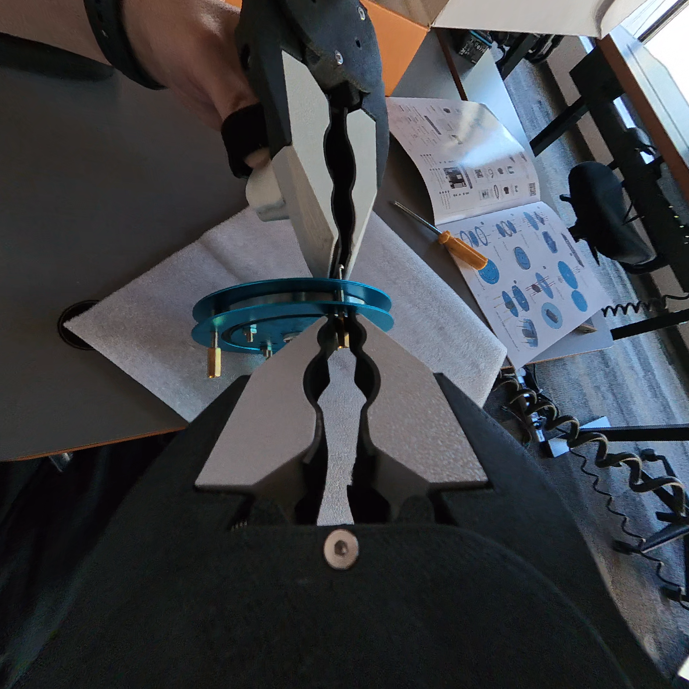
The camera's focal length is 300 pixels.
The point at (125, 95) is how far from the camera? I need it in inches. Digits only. 10.0
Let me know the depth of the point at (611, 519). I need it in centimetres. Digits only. 141.6
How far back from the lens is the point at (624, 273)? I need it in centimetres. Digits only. 233.0
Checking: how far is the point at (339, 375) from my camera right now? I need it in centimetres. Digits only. 25.9
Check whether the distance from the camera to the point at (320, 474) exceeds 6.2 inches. Yes.
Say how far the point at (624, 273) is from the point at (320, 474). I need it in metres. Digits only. 3.148
